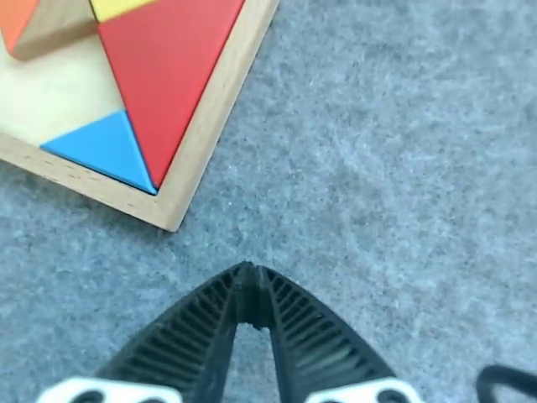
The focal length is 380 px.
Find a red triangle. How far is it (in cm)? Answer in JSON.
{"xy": [163, 46], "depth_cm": 14.0}
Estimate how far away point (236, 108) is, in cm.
14.6
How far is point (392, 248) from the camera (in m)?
0.134
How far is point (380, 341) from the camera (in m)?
0.130
